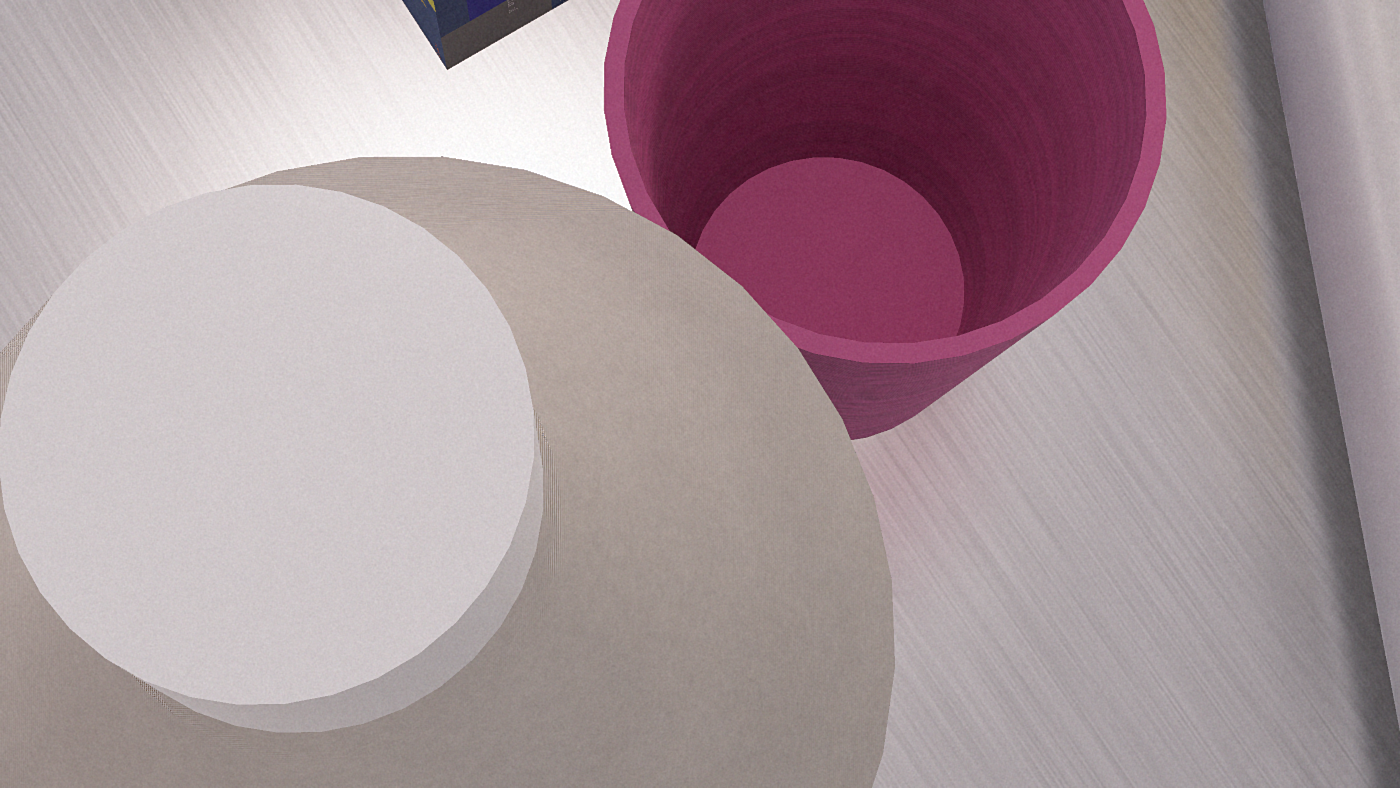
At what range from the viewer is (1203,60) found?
47.6cm

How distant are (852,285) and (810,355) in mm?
112

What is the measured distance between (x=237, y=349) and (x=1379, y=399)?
0.336 meters

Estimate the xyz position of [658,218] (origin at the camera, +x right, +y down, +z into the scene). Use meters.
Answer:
(-0.006, -0.025, 0.350)

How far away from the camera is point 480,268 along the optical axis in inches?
7.11

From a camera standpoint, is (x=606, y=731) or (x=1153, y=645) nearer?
(x=606, y=731)

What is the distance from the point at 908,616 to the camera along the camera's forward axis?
44.9 cm

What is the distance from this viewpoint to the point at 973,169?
1.438 feet

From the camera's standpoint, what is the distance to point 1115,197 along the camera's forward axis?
14.21 inches

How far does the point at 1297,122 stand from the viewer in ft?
1.497

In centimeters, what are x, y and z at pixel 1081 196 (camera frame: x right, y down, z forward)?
(6.1, -3.1, 38.5)

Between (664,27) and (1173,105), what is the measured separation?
5.45 inches

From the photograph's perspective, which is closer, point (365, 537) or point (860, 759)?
point (365, 537)

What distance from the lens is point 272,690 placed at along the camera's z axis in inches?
5.22

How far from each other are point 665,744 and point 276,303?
5.5cm

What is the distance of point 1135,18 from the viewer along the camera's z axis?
0.360 metres

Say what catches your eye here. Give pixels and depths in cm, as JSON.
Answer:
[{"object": "cup", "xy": [891, 168], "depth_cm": 46.2}]

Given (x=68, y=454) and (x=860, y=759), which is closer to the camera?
(x=68, y=454)
